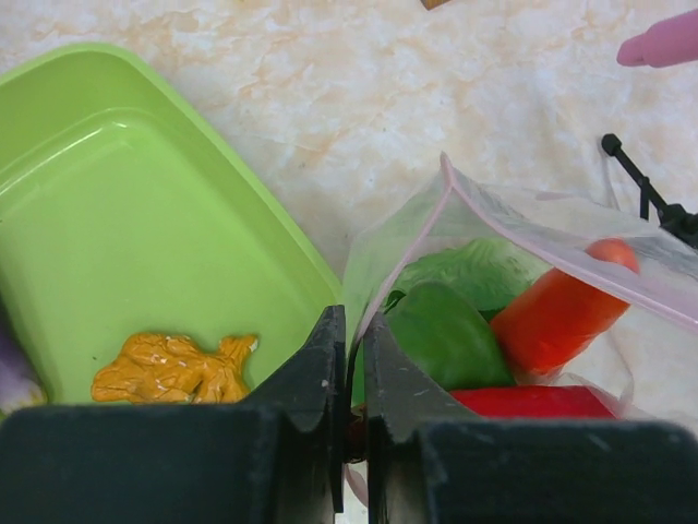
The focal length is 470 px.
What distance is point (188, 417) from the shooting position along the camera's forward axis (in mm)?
41

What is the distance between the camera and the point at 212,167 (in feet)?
1.328

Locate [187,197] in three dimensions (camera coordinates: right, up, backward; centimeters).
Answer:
(-14.8, 5.9, -43.1)

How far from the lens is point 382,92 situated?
0.467m

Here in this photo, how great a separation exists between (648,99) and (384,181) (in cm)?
28.8

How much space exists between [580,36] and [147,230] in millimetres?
477

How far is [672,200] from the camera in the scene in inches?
17.54

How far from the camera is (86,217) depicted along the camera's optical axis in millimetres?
424

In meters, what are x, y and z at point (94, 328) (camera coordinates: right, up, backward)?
(-0.216, -0.056, -0.400)

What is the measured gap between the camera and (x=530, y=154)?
454 millimetres

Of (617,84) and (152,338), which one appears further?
(617,84)

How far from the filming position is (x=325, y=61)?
473mm

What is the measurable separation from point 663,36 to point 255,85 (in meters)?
0.342

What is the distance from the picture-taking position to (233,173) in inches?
14.42

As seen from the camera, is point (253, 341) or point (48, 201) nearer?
point (253, 341)

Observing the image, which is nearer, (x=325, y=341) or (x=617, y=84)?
(x=325, y=341)

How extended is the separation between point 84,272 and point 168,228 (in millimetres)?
80

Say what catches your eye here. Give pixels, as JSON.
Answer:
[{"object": "zip-top bag", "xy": [682, 326]}]
